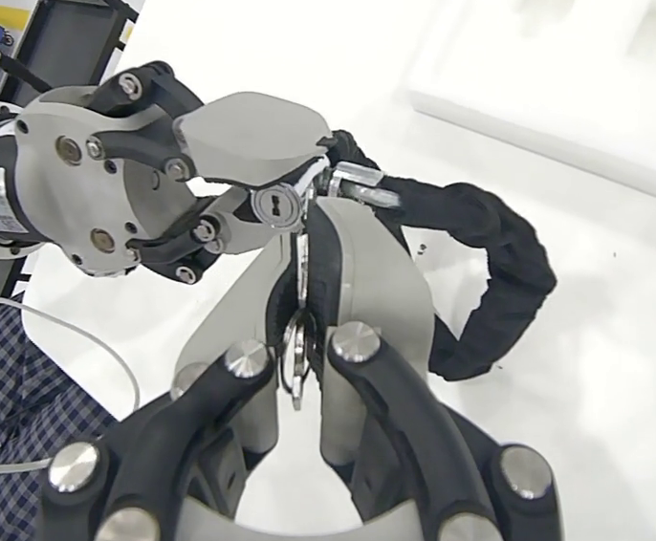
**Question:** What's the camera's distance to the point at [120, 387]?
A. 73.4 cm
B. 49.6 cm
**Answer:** B

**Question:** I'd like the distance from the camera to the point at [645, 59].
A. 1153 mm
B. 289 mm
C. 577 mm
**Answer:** B

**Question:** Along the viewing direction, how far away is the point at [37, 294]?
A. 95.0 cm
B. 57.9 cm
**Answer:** B

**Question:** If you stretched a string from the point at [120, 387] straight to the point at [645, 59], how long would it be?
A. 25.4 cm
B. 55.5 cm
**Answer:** B

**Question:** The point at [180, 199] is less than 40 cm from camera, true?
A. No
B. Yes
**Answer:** B

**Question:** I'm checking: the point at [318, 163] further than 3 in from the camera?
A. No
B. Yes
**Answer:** B

